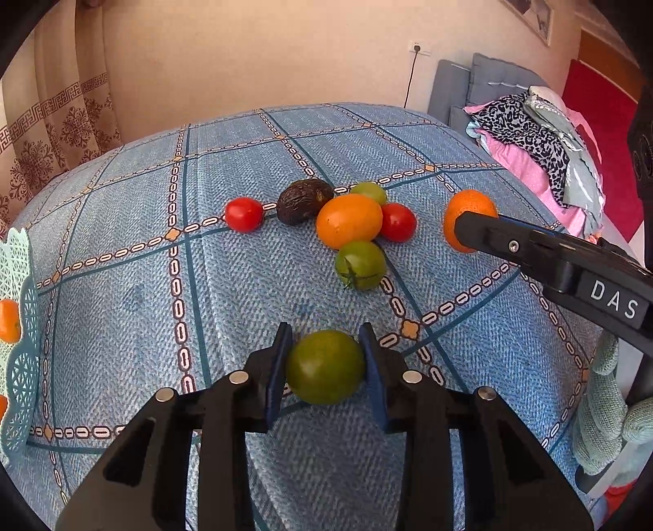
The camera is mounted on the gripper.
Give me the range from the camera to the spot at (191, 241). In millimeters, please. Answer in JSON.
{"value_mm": 162}
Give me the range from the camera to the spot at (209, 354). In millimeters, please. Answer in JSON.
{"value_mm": 118}
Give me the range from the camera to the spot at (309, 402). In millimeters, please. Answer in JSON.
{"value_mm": 99}
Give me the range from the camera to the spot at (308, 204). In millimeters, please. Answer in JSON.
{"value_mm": 158}
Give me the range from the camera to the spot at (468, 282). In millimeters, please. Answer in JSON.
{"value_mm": 160}
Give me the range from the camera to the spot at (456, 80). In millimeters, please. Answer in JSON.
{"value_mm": 1030}
